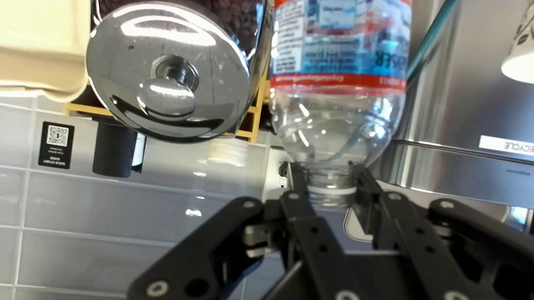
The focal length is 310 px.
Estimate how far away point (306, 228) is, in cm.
9.9
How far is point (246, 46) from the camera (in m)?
0.245
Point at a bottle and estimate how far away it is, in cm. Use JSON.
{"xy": [342, 38], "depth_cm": 12.9}
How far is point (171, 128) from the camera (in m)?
0.266
